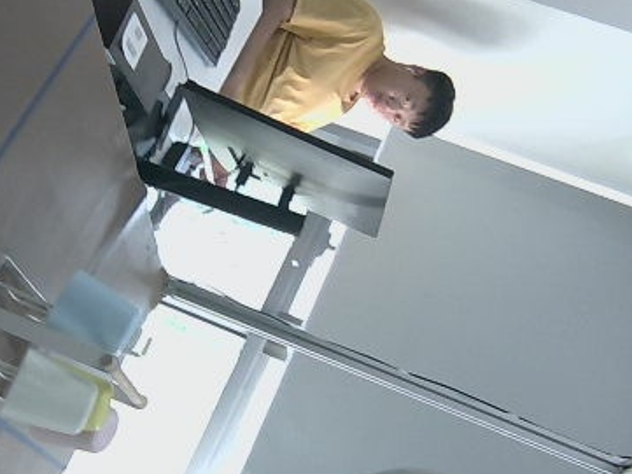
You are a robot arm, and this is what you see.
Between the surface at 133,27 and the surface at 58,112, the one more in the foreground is the surface at 58,112.
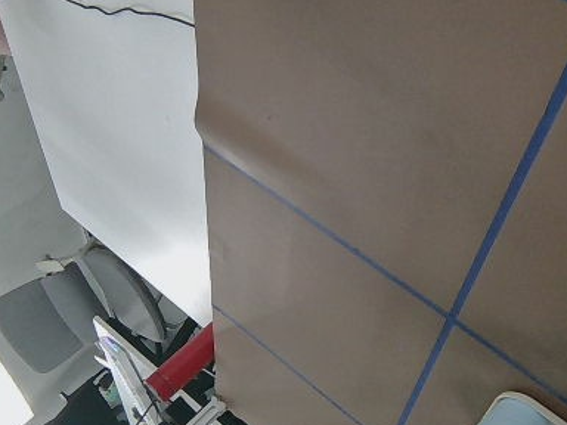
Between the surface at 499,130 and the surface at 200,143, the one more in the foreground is the surface at 499,130.
